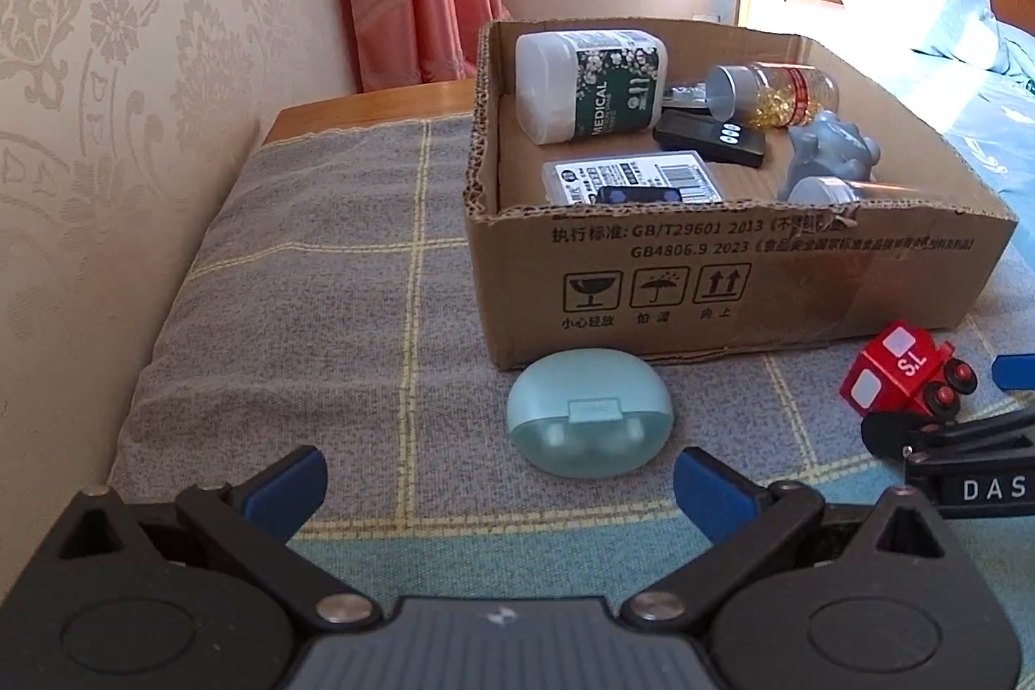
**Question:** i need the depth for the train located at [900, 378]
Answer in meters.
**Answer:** The camera is 0.163 meters from the train located at [900, 378].

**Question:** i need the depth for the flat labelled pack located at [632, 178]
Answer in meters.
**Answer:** The camera is 0.252 meters from the flat labelled pack located at [632, 178].

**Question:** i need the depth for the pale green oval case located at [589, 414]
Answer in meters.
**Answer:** The camera is 0.175 meters from the pale green oval case located at [589, 414].

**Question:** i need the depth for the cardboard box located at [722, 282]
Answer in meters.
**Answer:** The camera is 0.178 meters from the cardboard box located at [722, 282].

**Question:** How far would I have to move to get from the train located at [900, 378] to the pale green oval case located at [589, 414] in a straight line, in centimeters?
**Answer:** The distance is about 12.6 centimeters.

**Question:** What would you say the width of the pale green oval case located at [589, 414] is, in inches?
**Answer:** Around 2.3 inches, I'd say.

